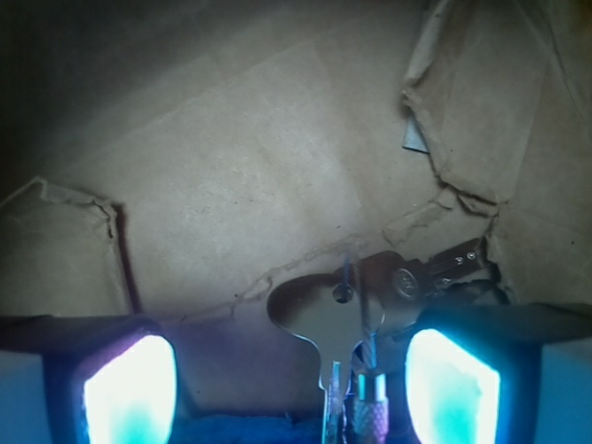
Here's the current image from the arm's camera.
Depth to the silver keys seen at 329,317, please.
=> 0.088 m
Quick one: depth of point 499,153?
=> 0.099 m
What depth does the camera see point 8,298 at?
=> 0.089 m
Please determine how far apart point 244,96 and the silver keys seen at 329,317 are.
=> 0.071 m
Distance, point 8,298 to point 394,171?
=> 0.129 m
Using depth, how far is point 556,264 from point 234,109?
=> 0.113 m
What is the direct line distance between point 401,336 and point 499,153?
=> 0.064 m
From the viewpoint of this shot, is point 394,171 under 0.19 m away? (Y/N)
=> Y
